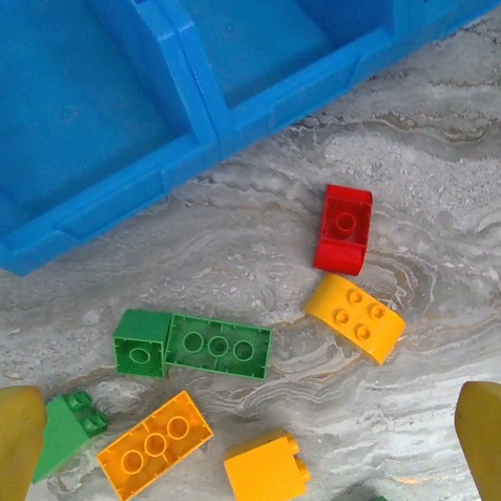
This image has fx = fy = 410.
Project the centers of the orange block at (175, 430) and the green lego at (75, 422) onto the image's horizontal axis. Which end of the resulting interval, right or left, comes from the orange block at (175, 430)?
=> right
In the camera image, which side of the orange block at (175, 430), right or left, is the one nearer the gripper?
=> right
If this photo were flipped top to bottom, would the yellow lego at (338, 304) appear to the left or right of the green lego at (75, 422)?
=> right
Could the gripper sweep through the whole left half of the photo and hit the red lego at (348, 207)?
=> no
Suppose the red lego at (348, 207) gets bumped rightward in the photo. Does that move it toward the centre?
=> no
